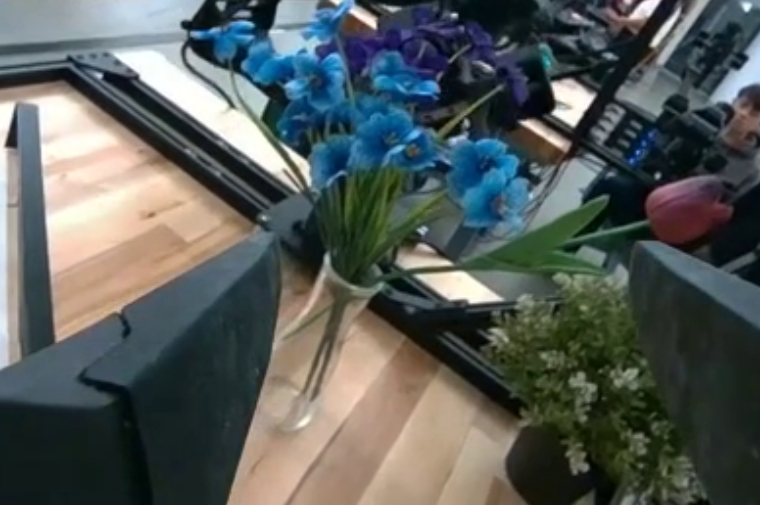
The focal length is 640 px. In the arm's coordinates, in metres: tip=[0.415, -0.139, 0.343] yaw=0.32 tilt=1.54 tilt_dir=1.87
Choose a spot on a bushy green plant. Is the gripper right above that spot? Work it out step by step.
Bushy green plant: pixel (565, 351)
Going straight down, the gripper lands: below the image
Gap right in the image: about 0.232 m
Gap up in the image: about 0.311 m
Image right, in the arm's axes = (cos(yaw), sin(yaw)) = (cos(0.32), sin(0.32)) = (0.949, 0.315)
Image up, in the arm's axes = (-sin(yaw), cos(yaw)) = (-0.315, 0.949)
Move = gap right * image right + gap up * image up = 0.232 * (0.949, 0.315) + 0.311 * (-0.315, 0.949) = (0.122, 0.368) m
New position = tip + move = (0.415, -0.139) + (0.122, 0.368) = (0.537, 0.229) m
Length of the move = sqrt(0.122^2 + 0.368^2) = 0.388 m
Lined up (within 0.02 m)? 0.388 >= 0.02, so no
